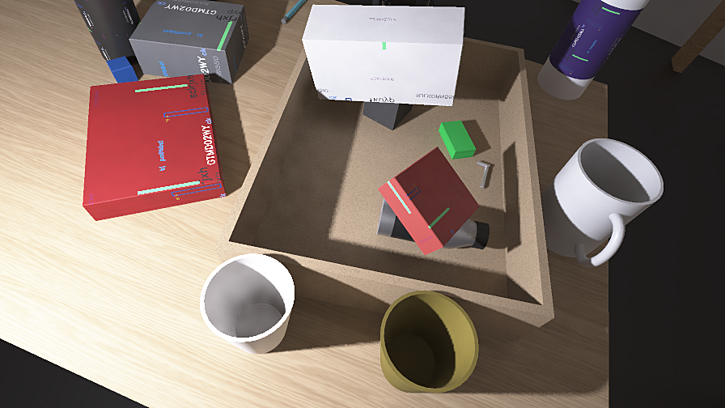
Comparing the block located at (456, 139) and the box located at (150, 146), the smaller distance from the camera belongs to the box.
Seen from the camera, the mug located at (592, 209) lies at a depth of 39.3 centimetres.
Comparing the cup located at (248, 302) and the spot at pixel (309, 163), the more distant object is the spot at pixel (309, 163).
The estimated depth of the spot at pixel (331, 301) from the camera is 39.6 centimetres.
The estimated depth of the spot at pixel (490, 234) from the camera is 46.5 centimetres.
Seen from the camera, the spot at pixel (509, 241) lies at a depth of 44.8 centimetres.
